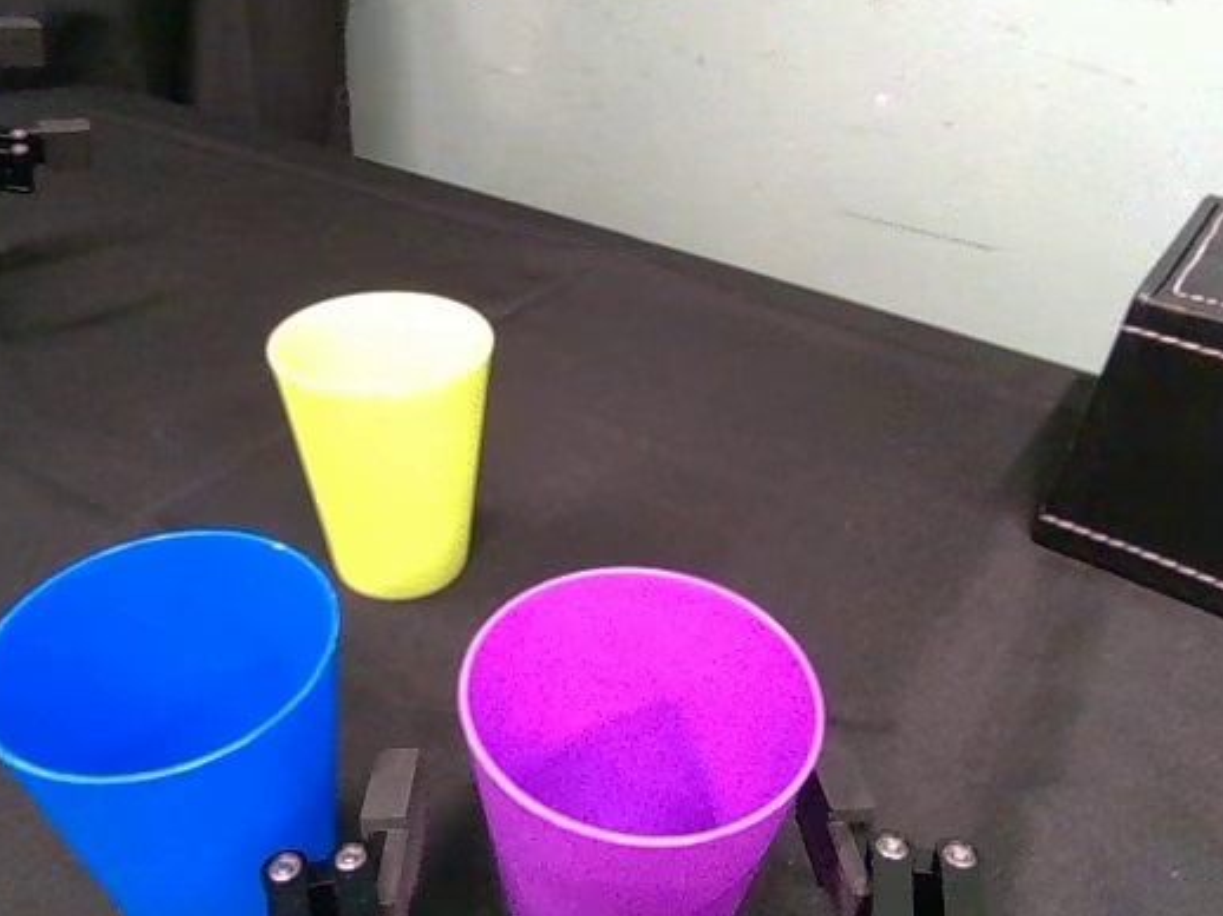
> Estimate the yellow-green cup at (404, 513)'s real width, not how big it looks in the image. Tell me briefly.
2.1 inches
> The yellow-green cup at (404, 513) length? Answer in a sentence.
I'd guess 3.8 inches.
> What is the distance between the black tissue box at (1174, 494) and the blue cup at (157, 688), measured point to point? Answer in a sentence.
They're about 11.8 inches apart.
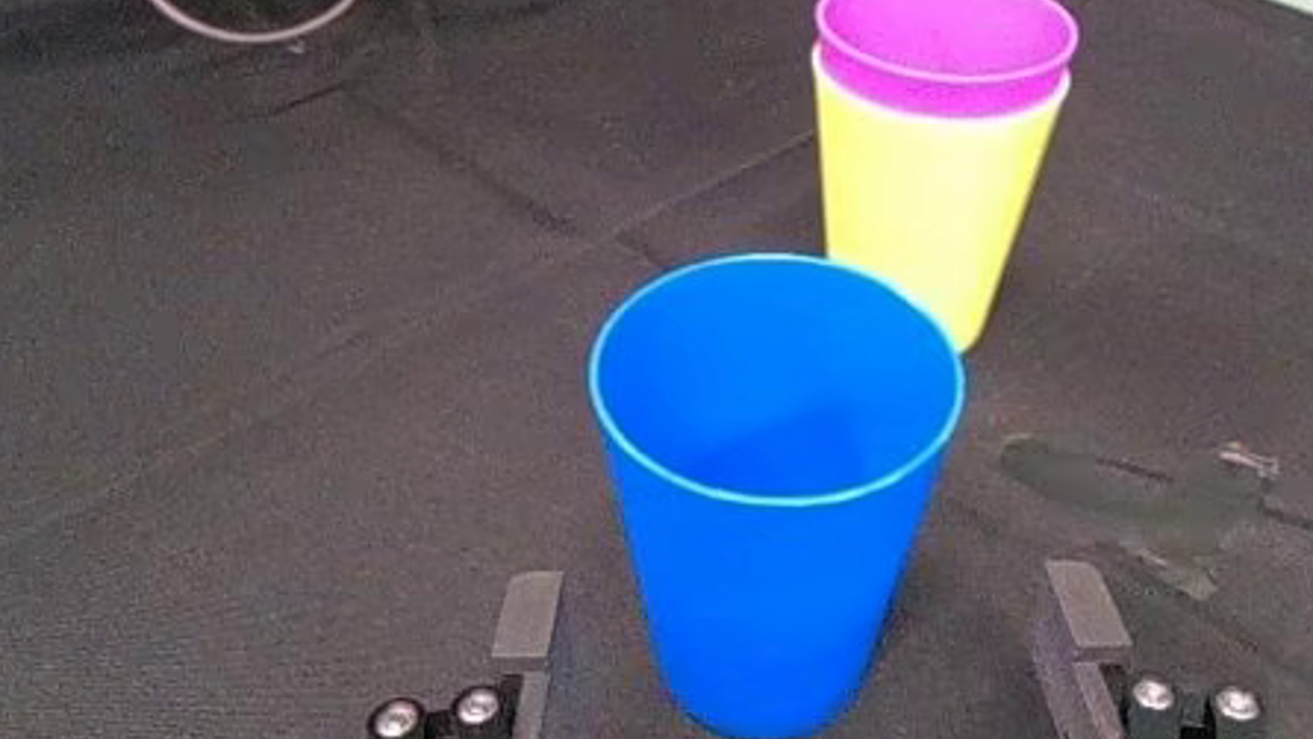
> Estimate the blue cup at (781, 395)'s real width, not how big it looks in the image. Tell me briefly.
2.2 inches
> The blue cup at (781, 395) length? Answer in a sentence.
I'd guess 3.4 inches.
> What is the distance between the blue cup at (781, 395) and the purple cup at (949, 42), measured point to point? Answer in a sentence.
They're about 4.9 inches apart.
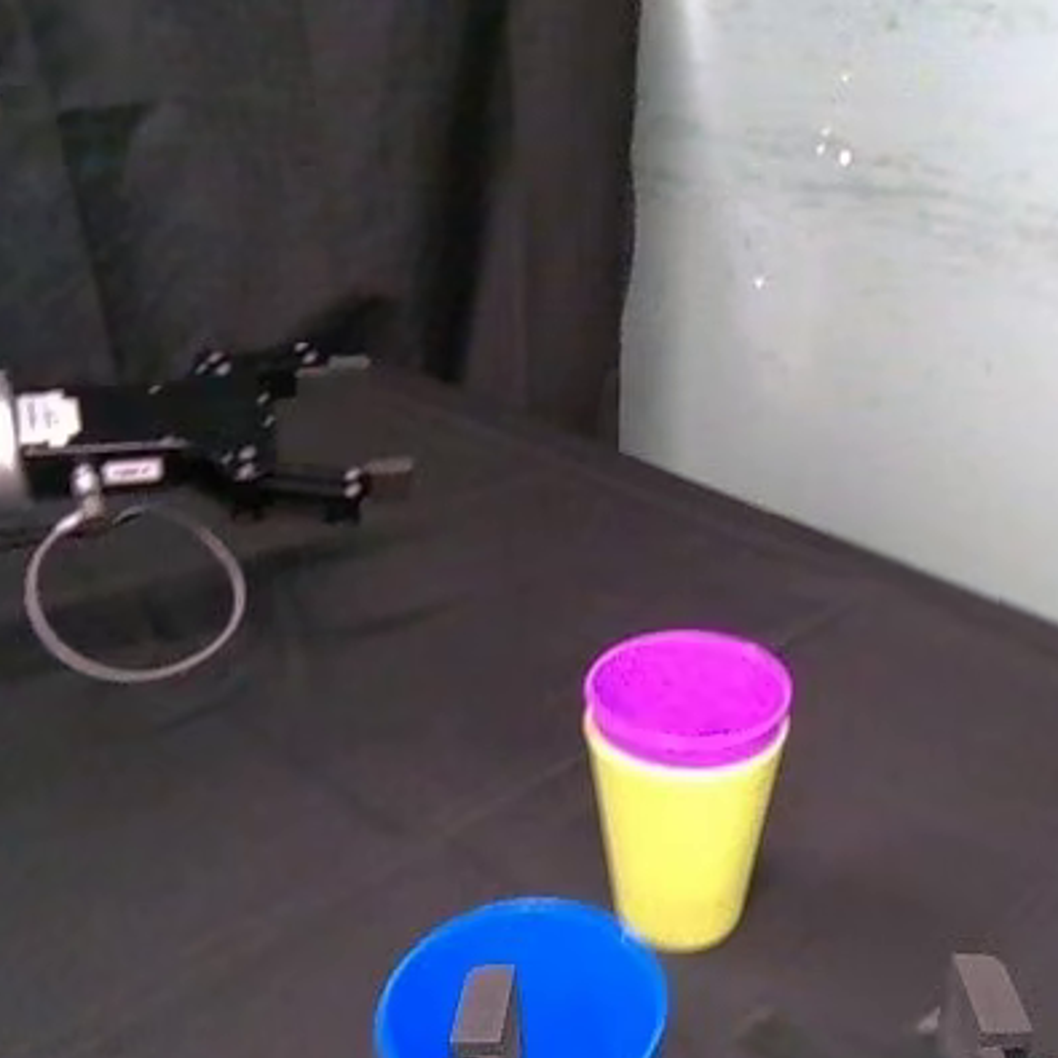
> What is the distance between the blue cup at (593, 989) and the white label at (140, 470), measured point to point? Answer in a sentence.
They're about 11.7 inches apart.
